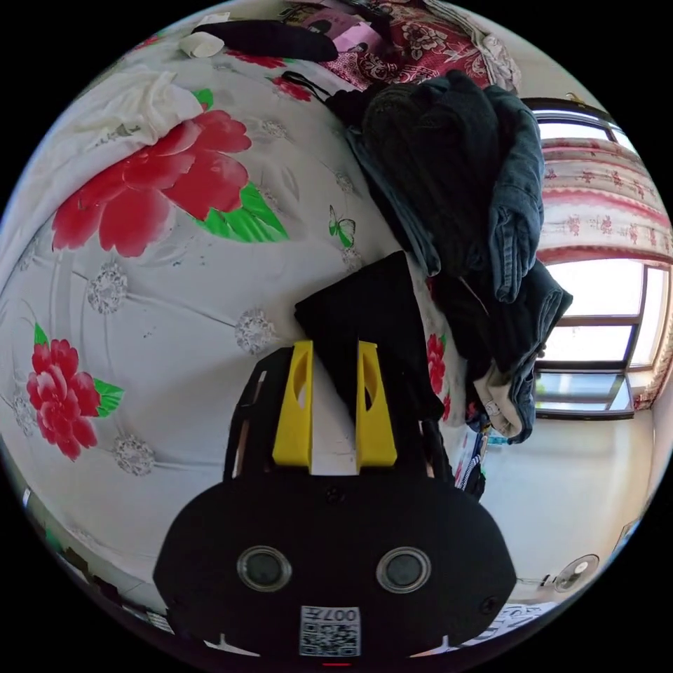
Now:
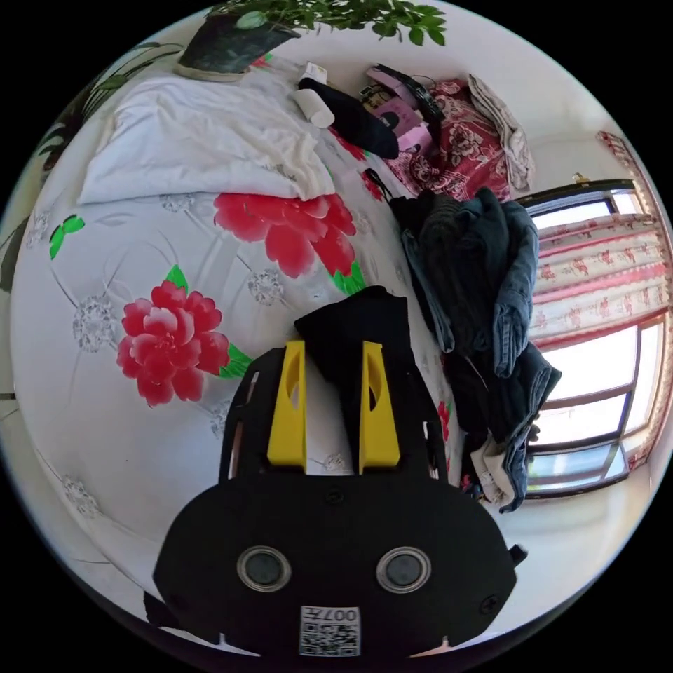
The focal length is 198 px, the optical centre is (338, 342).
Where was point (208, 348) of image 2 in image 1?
[80, 393]
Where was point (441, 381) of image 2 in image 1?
[429, 309]
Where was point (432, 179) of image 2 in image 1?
[391, 76]
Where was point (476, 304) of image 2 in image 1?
[463, 210]
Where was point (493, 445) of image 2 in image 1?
[498, 374]
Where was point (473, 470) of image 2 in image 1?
[478, 398]
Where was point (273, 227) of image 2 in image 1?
[108, 205]
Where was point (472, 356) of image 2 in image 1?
[467, 277]
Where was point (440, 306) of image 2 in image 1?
[415, 217]
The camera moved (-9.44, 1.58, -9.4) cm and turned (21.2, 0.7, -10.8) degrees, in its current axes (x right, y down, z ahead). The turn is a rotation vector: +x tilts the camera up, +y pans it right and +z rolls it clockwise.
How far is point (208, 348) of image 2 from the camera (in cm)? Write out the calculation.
Same point in image 1: (80, 393)
Lens distortion: too large to triangulate
Depth by eye ~ 14.0 cm
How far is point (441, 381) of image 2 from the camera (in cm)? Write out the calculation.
Same point in image 1: (429, 309)
Lens distortion: too large to triangulate
Depth by eye ~ 52.2 cm
